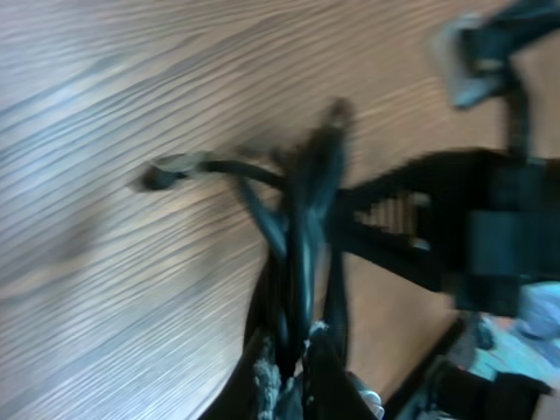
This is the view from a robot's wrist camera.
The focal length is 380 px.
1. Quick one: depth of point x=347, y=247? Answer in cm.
about 19.8 cm
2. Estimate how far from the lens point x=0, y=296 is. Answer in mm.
about 258 mm
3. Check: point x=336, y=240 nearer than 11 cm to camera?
no
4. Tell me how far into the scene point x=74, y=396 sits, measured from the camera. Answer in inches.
about 11.2 in
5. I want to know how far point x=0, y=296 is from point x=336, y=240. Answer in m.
about 0.226 m
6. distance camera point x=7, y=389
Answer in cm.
about 26.2 cm
